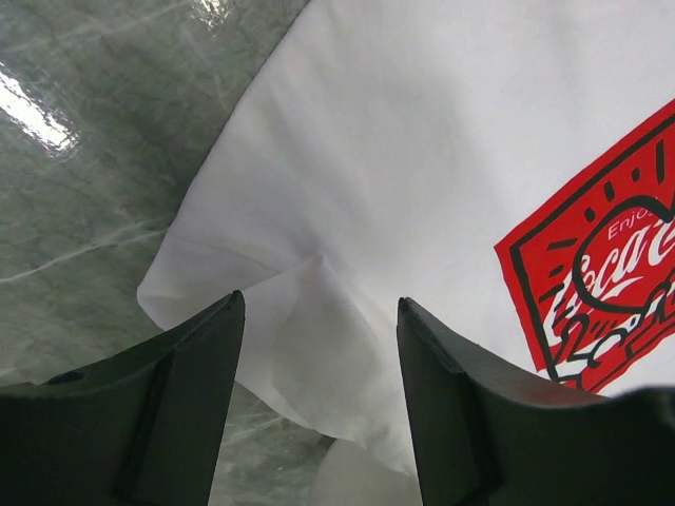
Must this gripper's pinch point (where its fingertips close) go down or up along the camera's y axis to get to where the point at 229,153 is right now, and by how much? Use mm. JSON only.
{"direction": "up", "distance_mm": 56}

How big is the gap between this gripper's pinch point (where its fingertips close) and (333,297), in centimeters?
5.0

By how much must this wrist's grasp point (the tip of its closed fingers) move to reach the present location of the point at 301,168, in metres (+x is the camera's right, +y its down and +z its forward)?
(-0.008, -0.054, 0.020)

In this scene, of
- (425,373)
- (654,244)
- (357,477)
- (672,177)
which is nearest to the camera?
(425,373)

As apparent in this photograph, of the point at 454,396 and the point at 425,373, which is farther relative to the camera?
the point at 425,373

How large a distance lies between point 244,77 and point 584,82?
0.171 metres

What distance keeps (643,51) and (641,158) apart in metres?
0.067

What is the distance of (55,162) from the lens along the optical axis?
13.5 centimetres

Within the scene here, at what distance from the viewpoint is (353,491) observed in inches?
8.29

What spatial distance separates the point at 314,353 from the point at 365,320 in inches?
1.17

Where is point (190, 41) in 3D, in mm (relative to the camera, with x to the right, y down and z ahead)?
(-48, -70, 134)

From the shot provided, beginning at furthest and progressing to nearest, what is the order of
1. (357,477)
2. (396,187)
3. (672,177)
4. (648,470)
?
(672,177), (357,477), (396,187), (648,470)

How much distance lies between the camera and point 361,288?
0.211 metres

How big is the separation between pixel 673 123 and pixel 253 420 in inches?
11.91

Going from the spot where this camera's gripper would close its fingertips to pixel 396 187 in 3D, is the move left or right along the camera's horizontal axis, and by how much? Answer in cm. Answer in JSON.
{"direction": "right", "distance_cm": 3.4}

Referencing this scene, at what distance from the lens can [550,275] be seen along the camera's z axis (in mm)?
269

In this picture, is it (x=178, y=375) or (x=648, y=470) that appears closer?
(x=648, y=470)

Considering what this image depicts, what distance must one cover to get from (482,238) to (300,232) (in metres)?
0.108

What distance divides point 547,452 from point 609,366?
0.395m

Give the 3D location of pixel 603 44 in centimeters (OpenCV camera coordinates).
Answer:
(13.1, -10.3, 19.9)

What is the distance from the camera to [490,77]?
0.602ft

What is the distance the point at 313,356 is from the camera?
0.204 m

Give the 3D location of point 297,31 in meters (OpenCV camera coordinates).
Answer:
(-0.013, -0.079, 0.144)

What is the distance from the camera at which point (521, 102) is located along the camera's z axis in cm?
19.6

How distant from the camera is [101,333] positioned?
16.9 centimetres

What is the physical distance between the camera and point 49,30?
0.391 ft
